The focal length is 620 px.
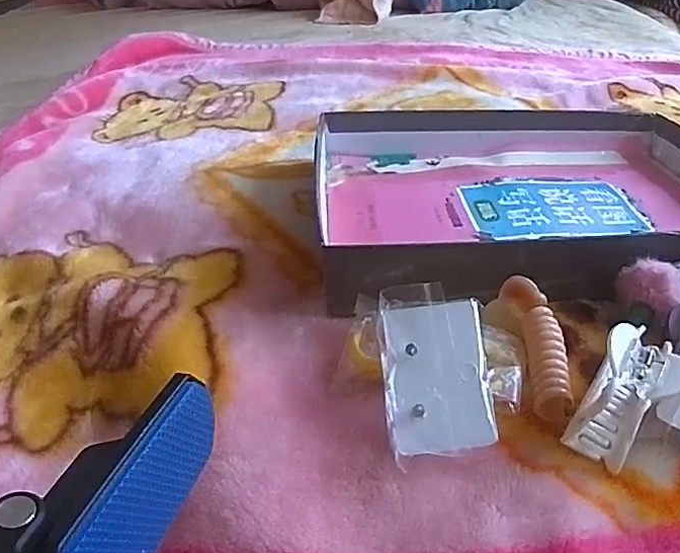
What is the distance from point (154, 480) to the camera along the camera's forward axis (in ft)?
0.317

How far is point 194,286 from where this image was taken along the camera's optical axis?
34.4cm

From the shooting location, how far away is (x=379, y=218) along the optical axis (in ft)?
1.347

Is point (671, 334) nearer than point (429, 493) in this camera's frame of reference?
No

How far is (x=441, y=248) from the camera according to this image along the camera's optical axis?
0.978 ft

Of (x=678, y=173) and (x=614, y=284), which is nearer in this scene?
(x=614, y=284)

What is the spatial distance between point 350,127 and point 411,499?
1.117 ft

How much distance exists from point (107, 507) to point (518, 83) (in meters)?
0.733

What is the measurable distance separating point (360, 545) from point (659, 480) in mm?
121

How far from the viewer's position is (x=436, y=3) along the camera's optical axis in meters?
1.254

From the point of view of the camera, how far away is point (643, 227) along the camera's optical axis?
0.384 m

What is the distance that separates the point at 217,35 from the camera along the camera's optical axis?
110.0cm

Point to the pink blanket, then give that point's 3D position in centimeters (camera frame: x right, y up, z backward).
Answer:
(364, 540), at (0.6, -9.5, -21.2)

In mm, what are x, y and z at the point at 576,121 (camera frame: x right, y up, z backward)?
(202, 134, -500)

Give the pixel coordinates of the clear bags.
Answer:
(440,383)

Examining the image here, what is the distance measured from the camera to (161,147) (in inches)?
21.44

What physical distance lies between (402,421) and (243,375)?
0.078 meters

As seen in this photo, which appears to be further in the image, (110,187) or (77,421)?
(110,187)

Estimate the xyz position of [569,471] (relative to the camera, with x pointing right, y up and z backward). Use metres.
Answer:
(0.087, -0.079, -0.228)
